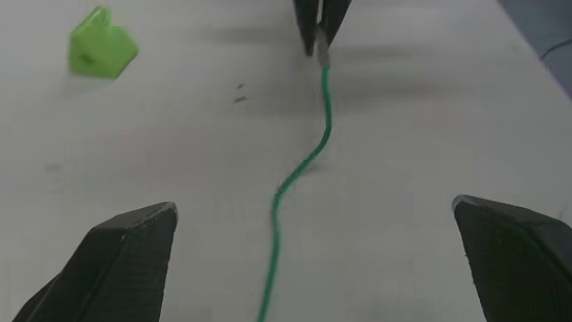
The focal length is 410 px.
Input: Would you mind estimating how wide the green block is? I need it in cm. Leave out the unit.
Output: 3.9
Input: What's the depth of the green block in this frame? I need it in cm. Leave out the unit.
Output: 23.6
